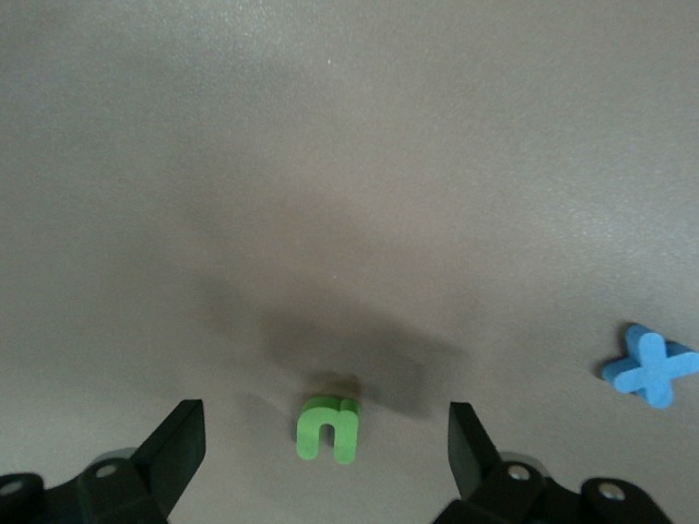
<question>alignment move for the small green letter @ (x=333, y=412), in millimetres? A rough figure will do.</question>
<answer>3 millimeters right, then 8 millimeters up</answer>
